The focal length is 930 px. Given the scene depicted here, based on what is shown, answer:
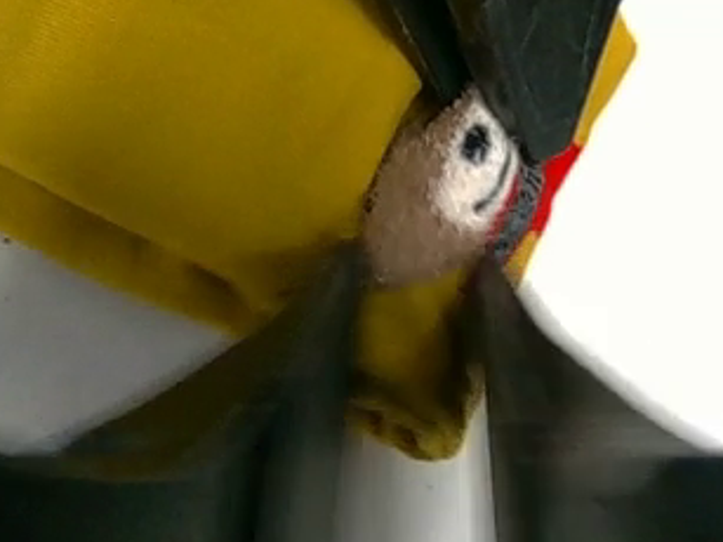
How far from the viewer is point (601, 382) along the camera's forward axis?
92 millimetres

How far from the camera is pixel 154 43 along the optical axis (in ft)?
0.457

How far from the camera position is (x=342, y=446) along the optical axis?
0.120 meters

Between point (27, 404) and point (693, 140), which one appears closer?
point (27, 404)

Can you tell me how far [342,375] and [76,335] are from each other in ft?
0.161

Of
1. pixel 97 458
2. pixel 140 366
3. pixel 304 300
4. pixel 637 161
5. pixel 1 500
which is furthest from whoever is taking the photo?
pixel 637 161

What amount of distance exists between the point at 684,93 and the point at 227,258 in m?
0.133

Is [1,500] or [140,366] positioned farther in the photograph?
[140,366]

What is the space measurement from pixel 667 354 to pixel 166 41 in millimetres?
129

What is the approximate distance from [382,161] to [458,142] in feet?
0.043

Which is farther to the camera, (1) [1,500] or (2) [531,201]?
(2) [531,201]

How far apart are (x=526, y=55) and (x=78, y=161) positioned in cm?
6.7

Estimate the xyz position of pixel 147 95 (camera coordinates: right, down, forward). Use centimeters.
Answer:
(-3.2, -2.6, 13.9)

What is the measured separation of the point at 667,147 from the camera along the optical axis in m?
0.214

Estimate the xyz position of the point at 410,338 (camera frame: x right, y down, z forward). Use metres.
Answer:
(0.008, 0.010, 0.148)

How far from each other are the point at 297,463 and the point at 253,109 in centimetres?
7.3

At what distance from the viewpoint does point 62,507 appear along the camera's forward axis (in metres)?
0.044

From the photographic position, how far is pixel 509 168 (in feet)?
0.491

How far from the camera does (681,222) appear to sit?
21.3cm

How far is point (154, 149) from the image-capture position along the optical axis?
13.9cm

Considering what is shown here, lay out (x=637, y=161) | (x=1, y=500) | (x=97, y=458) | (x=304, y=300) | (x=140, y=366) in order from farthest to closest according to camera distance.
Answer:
1. (x=637, y=161)
2. (x=140, y=366)
3. (x=304, y=300)
4. (x=97, y=458)
5. (x=1, y=500)

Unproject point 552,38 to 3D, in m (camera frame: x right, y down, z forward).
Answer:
(0.029, -0.035, 0.135)

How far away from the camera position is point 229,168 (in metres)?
0.143
